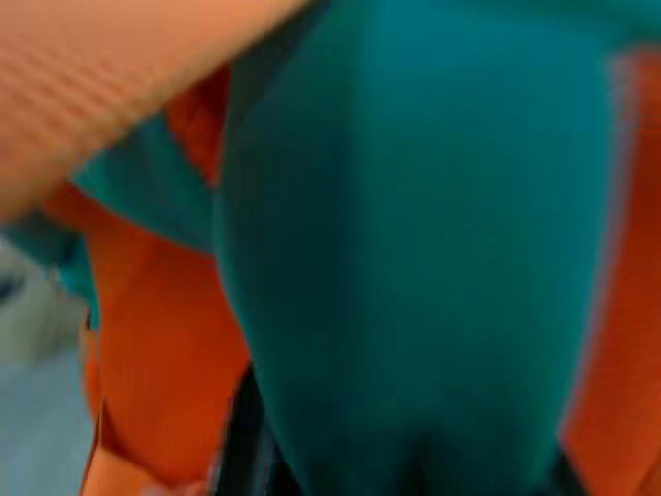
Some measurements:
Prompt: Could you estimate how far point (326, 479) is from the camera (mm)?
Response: ~59 millimetres

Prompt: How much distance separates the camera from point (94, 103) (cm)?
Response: ~4.0 centimetres

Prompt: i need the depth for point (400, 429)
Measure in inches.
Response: ~2.2 inches

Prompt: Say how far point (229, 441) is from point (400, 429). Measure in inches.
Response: ~0.9 inches

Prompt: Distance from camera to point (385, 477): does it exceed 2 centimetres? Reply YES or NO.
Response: YES

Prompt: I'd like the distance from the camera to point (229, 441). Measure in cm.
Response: ~5.6 centimetres

